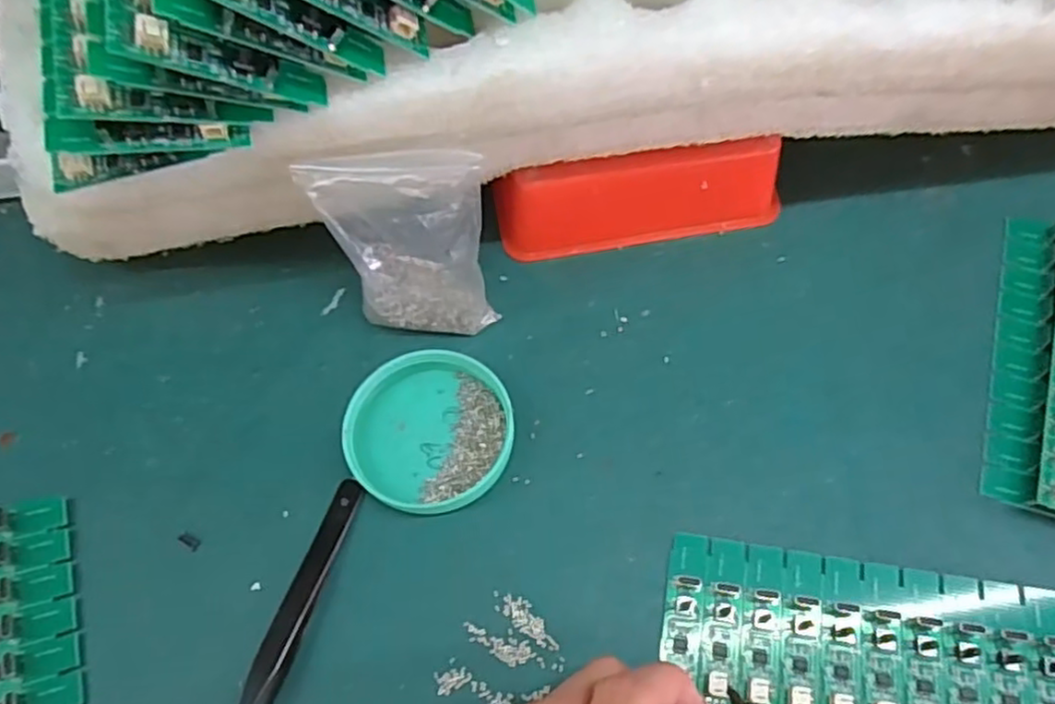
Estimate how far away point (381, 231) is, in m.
0.257
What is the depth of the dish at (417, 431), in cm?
27.5
